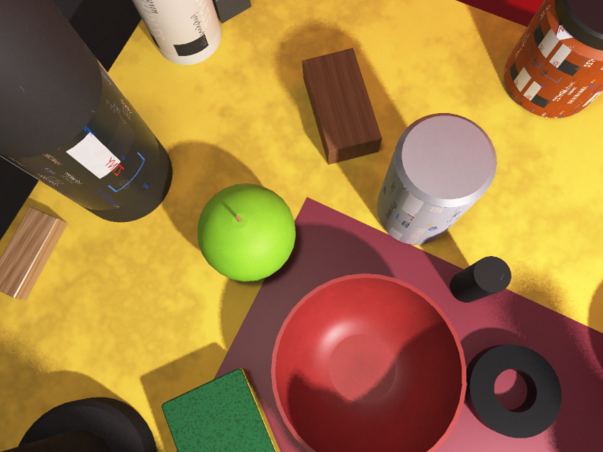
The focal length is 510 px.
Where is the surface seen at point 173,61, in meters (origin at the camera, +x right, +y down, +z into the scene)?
(-0.123, -0.159, 0.491)

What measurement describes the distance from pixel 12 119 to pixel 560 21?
36.8cm

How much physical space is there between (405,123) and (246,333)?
23.6 cm

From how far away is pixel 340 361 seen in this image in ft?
1.362

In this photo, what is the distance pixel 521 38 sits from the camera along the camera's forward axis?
1.426 ft

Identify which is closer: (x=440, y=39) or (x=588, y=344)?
(x=588, y=344)

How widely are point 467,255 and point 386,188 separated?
0.111 metres

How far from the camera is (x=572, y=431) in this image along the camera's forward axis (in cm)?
39.9

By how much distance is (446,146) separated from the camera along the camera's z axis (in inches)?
13.07

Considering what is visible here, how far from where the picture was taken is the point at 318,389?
40.7 centimetres

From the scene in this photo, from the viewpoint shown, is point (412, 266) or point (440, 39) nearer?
point (412, 266)

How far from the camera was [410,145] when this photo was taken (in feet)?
1.093

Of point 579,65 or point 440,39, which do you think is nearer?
point 579,65

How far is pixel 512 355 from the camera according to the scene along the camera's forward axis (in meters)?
0.397

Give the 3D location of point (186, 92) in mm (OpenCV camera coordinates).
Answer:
(-110, -128, 486)

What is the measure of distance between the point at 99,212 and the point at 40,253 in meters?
0.064

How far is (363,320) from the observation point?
0.420m
